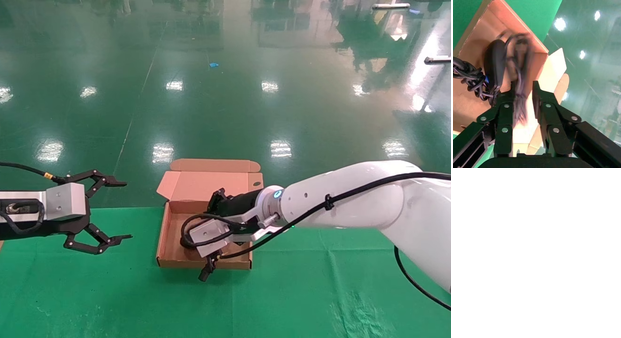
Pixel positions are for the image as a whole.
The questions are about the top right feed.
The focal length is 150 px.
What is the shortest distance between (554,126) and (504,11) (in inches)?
9.33

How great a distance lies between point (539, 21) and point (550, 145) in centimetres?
35.9

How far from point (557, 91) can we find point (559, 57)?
0.121m

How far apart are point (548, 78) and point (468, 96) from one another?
0.228 metres

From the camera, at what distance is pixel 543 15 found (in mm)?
392

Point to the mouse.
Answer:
(494, 64)

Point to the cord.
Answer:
[458, 68]

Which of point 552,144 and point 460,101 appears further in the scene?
point 460,101

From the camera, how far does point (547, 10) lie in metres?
0.400

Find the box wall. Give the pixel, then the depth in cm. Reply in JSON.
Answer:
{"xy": [454, 101], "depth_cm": 26.7}

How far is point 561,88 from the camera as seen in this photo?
522 mm

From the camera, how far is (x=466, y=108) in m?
0.288

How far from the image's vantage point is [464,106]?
28.3 cm

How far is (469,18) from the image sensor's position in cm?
26.0

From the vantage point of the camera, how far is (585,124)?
3.85 inches

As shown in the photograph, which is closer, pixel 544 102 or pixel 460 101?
pixel 544 102

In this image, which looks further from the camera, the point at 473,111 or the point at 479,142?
the point at 473,111

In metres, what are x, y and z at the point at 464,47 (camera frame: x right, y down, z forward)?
(-0.128, -0.064, 0.256)

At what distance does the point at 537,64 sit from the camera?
1.145 feet

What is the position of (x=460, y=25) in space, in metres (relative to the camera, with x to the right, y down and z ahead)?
(-0.133, -0.102, 0.251)
